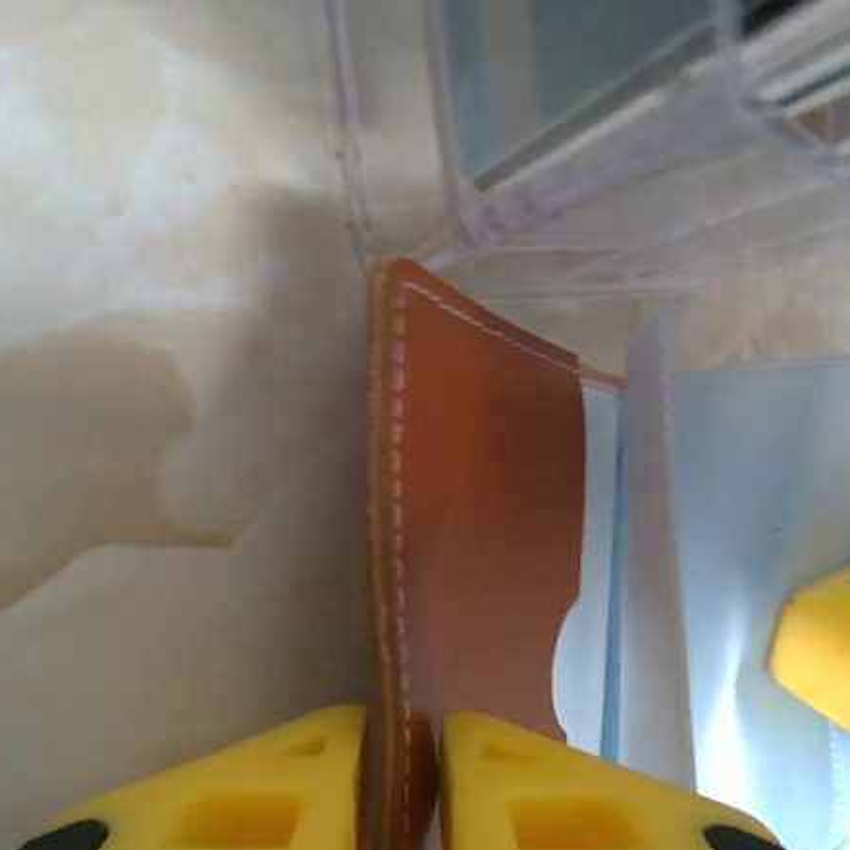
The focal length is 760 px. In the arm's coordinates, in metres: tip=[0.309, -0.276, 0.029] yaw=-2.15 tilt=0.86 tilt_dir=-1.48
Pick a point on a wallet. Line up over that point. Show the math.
Wallet: at (594, 540)
Spot straight below the gripper: (406, 745)
Offset right in the image ≈ 0.047 m
Offset up in the image ≈ 0.023 m
Image right, in the arm's axes = (cos(yaw), sin(yaw)) = (cos(-2.15), sin(-2.15)) = (-0.547, -0.837)
Image up, in the arm's axes = (-sin(yaw), cos(yaw)) = (0.837, -0.547)
Move = offset right × image right + offset up × image up = 0.047 × (-0.547, -0.837) + 0.023 × (0.837, -0.547) = (-0.006, -0.052) m
Goal = tip + move = (0.309, -0.276) + (-0.006, -0.052) = (0.303, -0.328) m
Length of the move = √((-0.006)² + (-0.052)²) = 0.052 m
Lined up before moving (within 0.02 m)? 0.052 ≥ 0.02, so no
